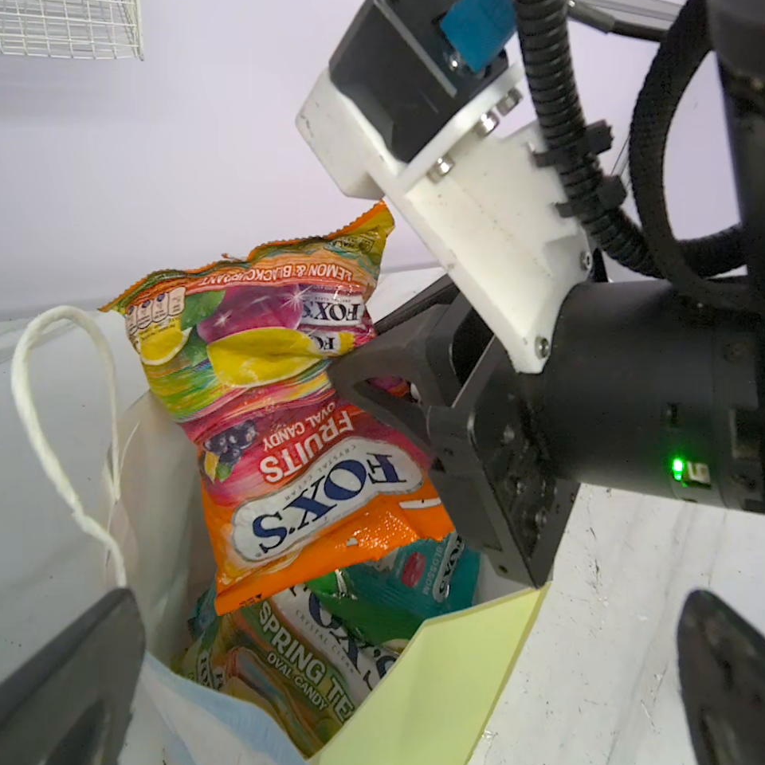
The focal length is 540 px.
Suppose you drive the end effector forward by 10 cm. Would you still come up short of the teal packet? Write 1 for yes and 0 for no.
1

